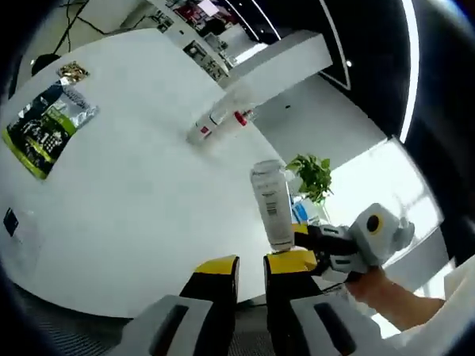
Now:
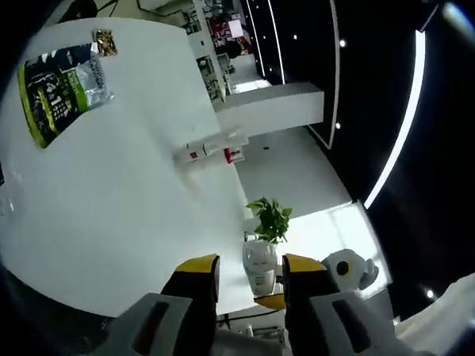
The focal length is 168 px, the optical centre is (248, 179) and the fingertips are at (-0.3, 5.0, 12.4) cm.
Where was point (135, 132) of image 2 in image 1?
[135, 129]
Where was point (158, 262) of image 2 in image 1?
[194, 244]
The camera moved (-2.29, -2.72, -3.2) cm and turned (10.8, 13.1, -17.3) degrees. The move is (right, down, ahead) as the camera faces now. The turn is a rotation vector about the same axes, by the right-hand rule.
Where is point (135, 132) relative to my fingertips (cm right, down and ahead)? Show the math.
In image 1: (135, 129)
Lens distortion: large, but it mostly cancels out here
Corrected for the turn = (135, 129) rotated by (-10.8, -13.1, 17.3) degrees = (98, 115)
Shift in x = 98 - 135 = -37 px
Pixels from centre = 98 - 248 = -150 px
Depth = (focal length · move right - pixels from centre · move ahead) / shift = (168 · (-2.29) - (-150) · (-3.2)) / (-37) = (-384.72 - 480) / (-37) = -864.72 / (-37) = 23.4 cm
Right of the camera ≈ -19.5 cm
Down from the camera ≈ -8.0 cm
Offset = (right, down, depth) - fingertips = (-19.5, -8.0, 23.4) - (-0.3, 5.0, 12.4) = (-19.2, -13.0, 11.0) cm
Between the fingers? no
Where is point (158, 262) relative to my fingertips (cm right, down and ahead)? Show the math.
In image 1: (194, 244)
Lens distortion: too large to triangulate
Depth ≈ 21.9 cm
Right of the camera ≈ -14.7 cm
Down from the camera ≈ 13.5 cm
Offset = (right, down, depth) - fingertips = (-14.7, 13.5, 21.9) - (-0.3, 5.0, 12.4) = (-14.4, 8.5, 9.5) cm
Between the fingers? no
